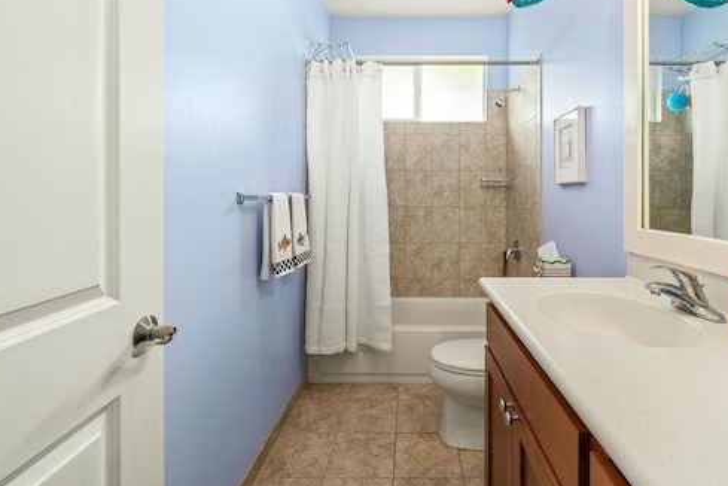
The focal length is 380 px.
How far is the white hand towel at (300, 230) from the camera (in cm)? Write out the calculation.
Endpoints: (298, 192), (302, 266)
Actual size ≈ 35.0 cm
Size in pixels = √((302 - 298)² + (266 - 192)²) = 74 px
Distance from the camera = focal length · actual size / size in pixels = 380 · 35.0 / 74 = 179.7 cm
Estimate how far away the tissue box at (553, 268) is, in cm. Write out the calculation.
Endpoints: (533, 267), (573, 268)
Actual size ≈ 17.1 cm
Size in pixels = √((573 - 533)² + (268 - 267)²) = 40 px
Distance from the camera = focal length · actual size / size in pixels = 380 · 17.1 / 40 = 162.5 cm
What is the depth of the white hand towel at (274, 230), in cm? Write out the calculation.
Endpoints: (277, 192), (277, 277)
Actual size ≈ 35.7 cm
Size in pixels = 277 - 192 = 85 px
Distance from the camera = focal length · actual size / size in pixels = 380 · 35.7 / 85 = 159.6 cm
